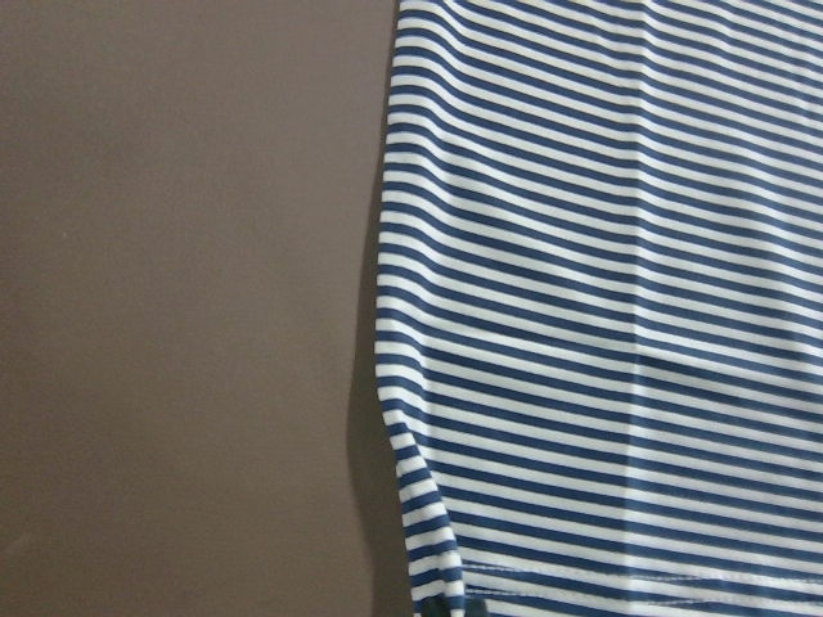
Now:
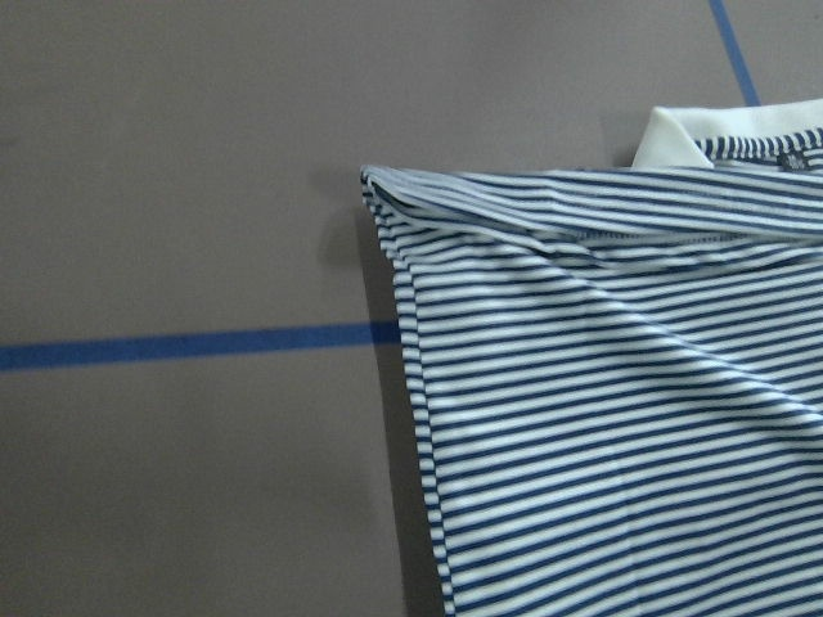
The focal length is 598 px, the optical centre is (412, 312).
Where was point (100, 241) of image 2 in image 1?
out of view
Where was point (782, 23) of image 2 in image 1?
out of view
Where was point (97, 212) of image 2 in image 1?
out of view
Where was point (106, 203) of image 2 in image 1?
out of view
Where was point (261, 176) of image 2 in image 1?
out of view
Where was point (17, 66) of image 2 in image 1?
out of view
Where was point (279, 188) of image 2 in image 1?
out of view
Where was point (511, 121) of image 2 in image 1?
out of view
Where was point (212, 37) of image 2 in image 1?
out of view
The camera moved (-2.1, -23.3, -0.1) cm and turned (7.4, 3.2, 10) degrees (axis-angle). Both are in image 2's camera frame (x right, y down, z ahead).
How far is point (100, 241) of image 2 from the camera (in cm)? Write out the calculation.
Same point in image 1: out of view, so can't triangulate
Estimated depth ≈ 23.9 cm
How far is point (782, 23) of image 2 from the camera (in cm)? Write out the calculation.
Same point in image 1: out of view, so can't triangulate
Estimated depth ≈ 36.0 cm
